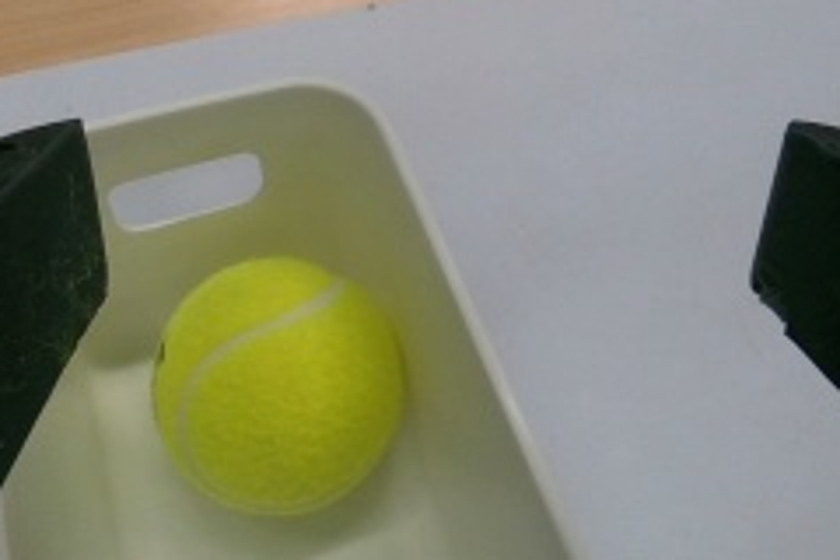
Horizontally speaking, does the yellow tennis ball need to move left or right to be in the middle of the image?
right
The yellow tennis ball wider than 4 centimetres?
Yep.
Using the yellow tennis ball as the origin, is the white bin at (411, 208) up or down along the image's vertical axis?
up
